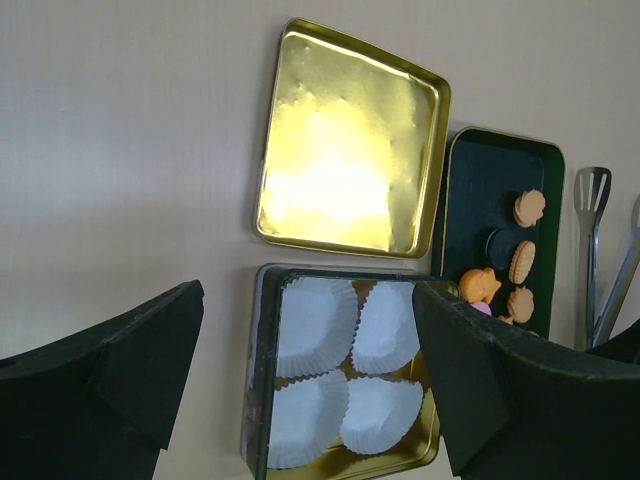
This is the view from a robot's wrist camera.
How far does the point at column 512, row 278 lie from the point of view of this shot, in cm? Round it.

Its depth is about 43 centimeters.

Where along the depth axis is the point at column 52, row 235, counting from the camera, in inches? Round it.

The point at column 52, row 235 sits about 10 inches away.

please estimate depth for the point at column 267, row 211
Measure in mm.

Close to 311 millimeters.

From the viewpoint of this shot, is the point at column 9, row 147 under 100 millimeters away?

no

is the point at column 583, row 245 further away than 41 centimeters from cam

yes

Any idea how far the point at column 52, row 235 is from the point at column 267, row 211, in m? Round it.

Looks like 0.15 meters.

